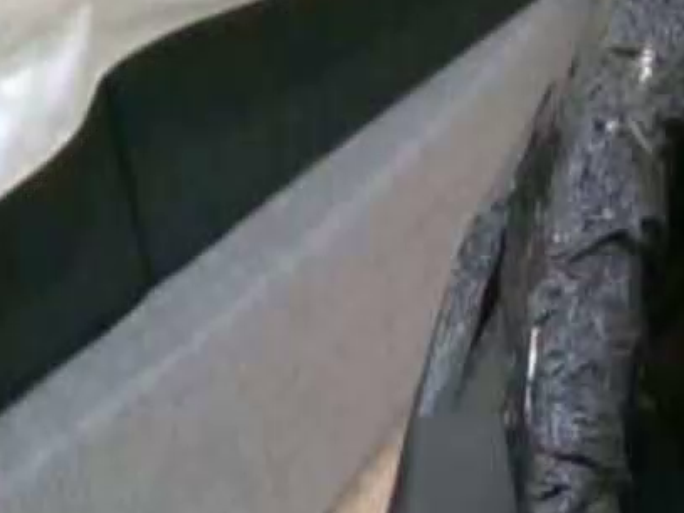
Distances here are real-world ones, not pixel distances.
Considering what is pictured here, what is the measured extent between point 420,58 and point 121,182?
24.9 cm

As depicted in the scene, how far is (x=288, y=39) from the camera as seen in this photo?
1.622 ft

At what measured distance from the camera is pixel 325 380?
1.841ft

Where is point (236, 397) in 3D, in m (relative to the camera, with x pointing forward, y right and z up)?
(0.500, -0.062, -0.064)

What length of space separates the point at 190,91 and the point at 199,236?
6.5 cm

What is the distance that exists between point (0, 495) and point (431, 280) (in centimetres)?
33.8

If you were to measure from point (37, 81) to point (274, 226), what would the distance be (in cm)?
19.4

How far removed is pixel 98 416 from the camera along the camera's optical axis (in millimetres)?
436

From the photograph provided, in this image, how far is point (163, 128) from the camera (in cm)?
44.6

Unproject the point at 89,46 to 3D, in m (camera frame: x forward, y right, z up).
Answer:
(0.364, -0.101, 0.063)

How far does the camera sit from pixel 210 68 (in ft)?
1.497

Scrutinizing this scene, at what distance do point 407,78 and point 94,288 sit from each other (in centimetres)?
25.8

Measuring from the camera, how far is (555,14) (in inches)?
29.65

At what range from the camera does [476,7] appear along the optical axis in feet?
2.118

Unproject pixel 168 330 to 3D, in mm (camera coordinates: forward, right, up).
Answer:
(467, -93, -31)

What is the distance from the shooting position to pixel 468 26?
2.113ft

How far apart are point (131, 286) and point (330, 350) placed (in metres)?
0.149

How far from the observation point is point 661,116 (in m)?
0.117
